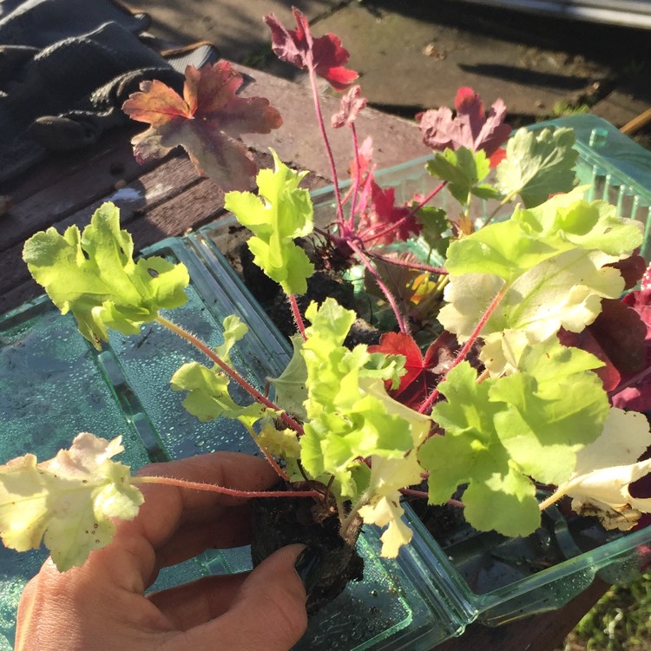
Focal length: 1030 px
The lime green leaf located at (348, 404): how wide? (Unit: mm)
33
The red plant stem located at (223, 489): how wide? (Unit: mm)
2
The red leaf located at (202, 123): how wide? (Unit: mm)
62
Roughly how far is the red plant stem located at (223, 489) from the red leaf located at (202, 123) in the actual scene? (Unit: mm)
174
